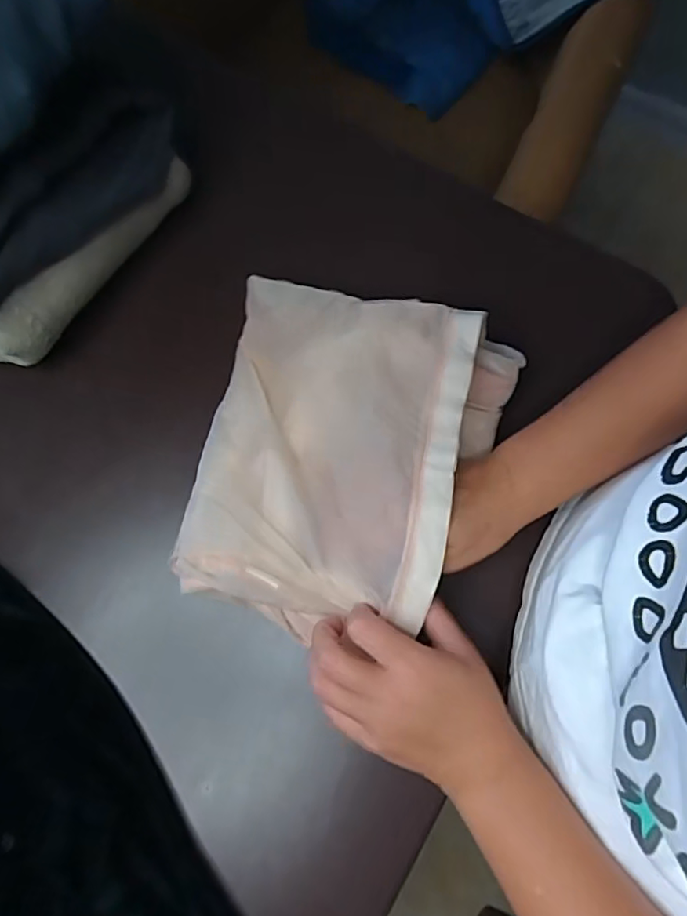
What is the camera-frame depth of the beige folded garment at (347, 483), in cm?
37.6
